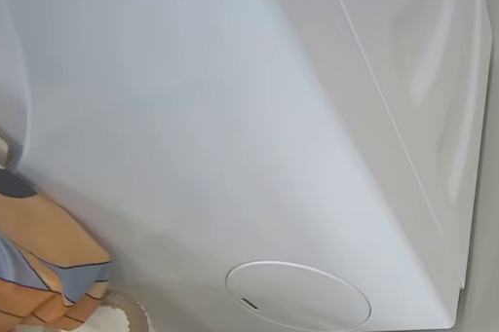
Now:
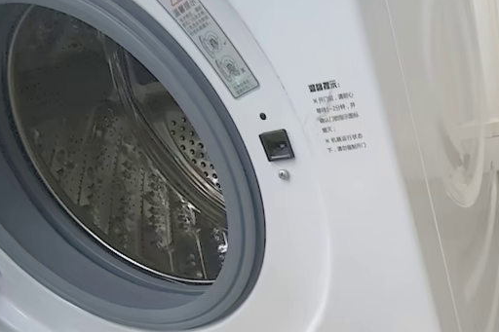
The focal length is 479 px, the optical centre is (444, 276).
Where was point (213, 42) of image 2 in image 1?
out of view
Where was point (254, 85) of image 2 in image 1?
out of view
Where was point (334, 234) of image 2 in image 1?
out of view
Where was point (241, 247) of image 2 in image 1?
out of view
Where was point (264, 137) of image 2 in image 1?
out of view
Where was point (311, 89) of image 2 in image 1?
out of view
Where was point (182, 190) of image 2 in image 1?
out of view
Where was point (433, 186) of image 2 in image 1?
out of view
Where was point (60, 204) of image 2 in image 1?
out of view
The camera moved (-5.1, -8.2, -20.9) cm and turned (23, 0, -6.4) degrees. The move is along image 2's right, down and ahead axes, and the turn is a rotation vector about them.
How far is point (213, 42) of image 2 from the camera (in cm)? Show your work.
Match in image 1: out of view, so can't triangulate
Depth ≈ 31.8 cm
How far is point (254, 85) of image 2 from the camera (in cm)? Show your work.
Match in image 1: out of view, so can't triangulate
Depth ≈ 32.9 cm
